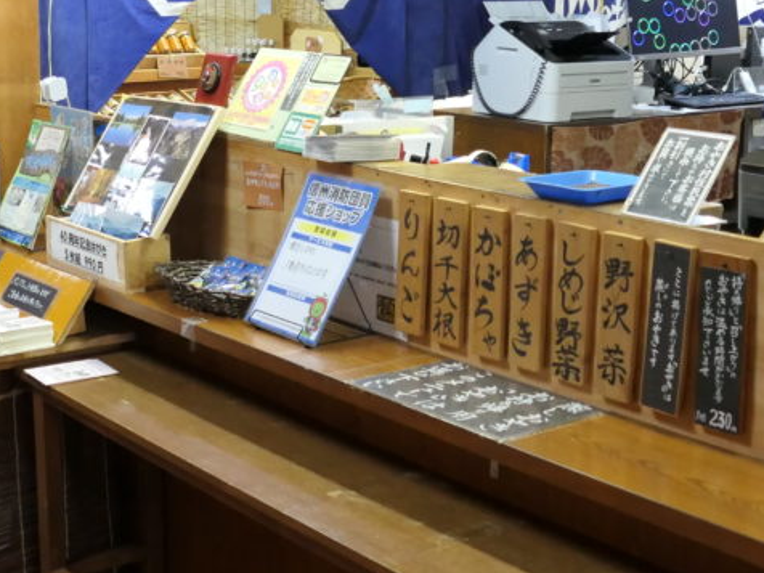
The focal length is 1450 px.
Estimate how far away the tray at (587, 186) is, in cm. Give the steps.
Endpoints: (525, 183), (636, 183)
True size: about 17.8 cm
Size in the image = 636 - 525 = 111 px
Distance = focal length * true size / size in the image = 1450 * 17.8 / 111 = 232.5 cm
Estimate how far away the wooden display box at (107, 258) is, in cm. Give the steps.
Endpoints: (45, 237), (169, 259)
True size: about 27.0 cm
Size in the image = sqrt((169 - 45)^2 + (259 - 237)^2) = 126 px
Distance = focal length * true size / size in the image = 1450 * 27.0 / 126 = 310.7 cm
